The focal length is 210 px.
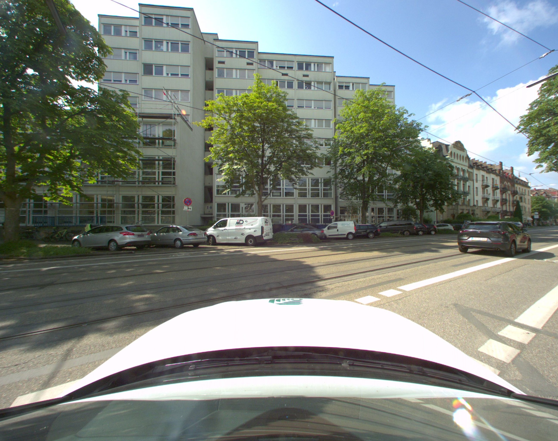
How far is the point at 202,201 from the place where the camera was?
27208mm

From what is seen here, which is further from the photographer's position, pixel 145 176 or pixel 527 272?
pixel 145 176

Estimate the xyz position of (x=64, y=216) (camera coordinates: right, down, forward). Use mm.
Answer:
(-20893, -282, 19965)

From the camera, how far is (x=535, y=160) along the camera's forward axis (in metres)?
23.1

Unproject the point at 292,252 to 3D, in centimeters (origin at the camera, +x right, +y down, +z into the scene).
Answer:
(43, 151, 967)

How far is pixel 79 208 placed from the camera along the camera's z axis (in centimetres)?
1944

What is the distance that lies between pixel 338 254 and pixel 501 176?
8534 centimetres

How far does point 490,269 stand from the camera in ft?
20.3

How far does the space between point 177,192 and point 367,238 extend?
729 inches

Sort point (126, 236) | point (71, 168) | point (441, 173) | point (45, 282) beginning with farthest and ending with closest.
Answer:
1. point (441, 173)
2. point (71, 168)
3. point (126, 236)
4. point (45, 282)

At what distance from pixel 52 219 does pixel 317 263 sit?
2518 centimetres

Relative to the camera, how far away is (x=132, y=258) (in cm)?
854

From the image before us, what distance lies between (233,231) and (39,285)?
9698 millimetres

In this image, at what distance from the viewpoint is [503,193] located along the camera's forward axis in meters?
65.9

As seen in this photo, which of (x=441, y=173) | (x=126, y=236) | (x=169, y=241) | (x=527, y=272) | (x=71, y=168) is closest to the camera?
(x=527, y=272)

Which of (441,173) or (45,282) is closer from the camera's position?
(45,282)

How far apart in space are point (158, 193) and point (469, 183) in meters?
65.7

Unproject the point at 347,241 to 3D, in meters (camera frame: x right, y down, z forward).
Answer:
(5.07, 1.70, 16.25)

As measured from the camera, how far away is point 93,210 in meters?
19.4

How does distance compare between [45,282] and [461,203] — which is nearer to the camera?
[45,282]

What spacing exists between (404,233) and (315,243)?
49.3ft

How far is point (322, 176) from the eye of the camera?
1178 inches

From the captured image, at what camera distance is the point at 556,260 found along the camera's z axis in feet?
25.7
